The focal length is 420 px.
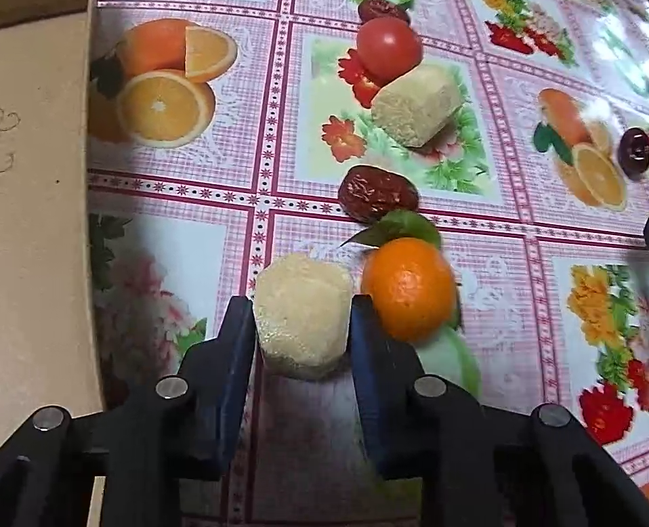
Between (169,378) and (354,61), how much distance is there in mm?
181

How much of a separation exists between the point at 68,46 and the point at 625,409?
0.331 m

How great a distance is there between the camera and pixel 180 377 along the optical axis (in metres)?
0.083

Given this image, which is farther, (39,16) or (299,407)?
(39,16)

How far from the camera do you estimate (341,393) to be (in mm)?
139

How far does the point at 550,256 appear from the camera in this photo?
0.178 metres

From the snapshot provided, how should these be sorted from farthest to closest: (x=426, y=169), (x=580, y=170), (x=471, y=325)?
(x=580, y=170) > (x=426, y=169) > (x=471, y=325)

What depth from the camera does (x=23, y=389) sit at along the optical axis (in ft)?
0.354

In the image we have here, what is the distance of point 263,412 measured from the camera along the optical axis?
13.1cm

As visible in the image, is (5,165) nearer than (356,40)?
Yes

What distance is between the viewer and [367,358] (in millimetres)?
95

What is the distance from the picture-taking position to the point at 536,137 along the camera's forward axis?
20.7 centimetres

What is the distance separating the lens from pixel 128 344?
0.129 meters

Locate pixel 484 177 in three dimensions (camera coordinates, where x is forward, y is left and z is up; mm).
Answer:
(187, -77, 39)

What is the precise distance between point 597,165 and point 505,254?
0.359 ft

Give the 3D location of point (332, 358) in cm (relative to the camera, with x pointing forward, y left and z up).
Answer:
(11.3, -0.2, -2.6)

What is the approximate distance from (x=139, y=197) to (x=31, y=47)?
0.119 m
